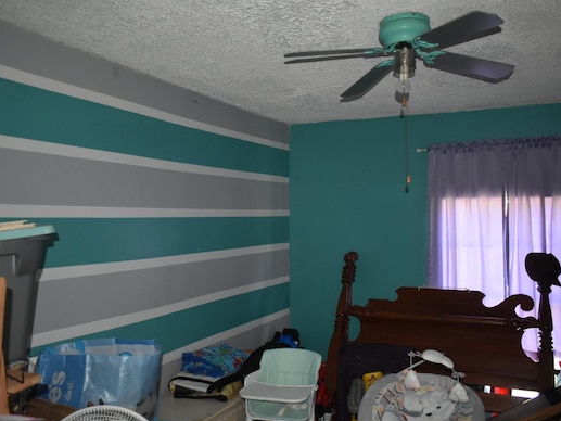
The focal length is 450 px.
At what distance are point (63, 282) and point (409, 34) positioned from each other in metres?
1.87

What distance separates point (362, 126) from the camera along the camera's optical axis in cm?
382

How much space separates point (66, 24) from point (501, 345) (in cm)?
317

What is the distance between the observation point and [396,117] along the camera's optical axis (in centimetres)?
370

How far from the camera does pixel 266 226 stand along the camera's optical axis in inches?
150

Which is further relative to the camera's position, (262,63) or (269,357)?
(269,357)

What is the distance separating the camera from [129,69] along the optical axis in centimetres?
250

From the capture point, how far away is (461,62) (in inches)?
67.7

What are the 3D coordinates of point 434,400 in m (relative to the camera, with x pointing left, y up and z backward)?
(-0.69, -0.85, -1.96)

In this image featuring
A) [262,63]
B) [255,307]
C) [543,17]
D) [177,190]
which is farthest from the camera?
[255,307]

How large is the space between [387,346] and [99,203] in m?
1.87

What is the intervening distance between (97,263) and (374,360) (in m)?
1.66

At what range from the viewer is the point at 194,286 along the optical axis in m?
2.99

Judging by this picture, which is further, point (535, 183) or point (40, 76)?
point (535, 183)

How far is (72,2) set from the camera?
1702mm

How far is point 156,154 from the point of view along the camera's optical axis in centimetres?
270

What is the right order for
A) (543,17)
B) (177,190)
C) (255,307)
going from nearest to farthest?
(543,17) → (177,190) → (255,307)

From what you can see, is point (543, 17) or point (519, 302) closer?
point (543, 17)

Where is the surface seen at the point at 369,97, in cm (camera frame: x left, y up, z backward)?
(-62, 79, -311)

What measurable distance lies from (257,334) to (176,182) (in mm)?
1501

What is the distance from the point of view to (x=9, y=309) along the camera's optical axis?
1.56 meters

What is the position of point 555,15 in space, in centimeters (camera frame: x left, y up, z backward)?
(-110, 78, -176)

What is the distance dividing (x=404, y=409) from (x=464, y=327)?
1.36m
